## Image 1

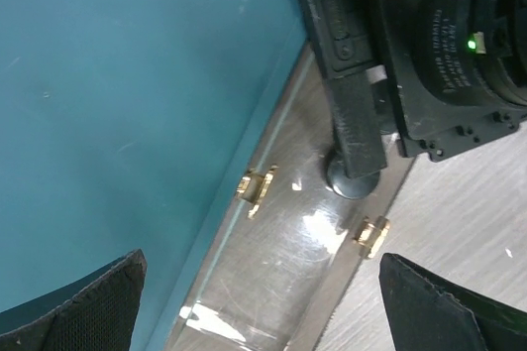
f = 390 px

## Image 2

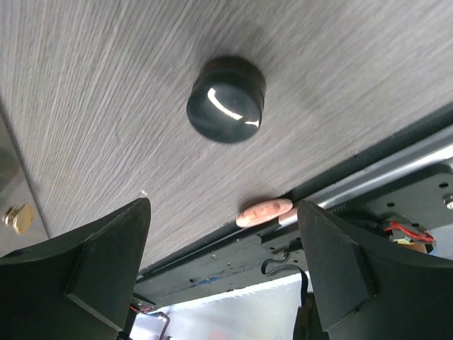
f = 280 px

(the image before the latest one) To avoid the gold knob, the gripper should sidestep left.
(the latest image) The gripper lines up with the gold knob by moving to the left.
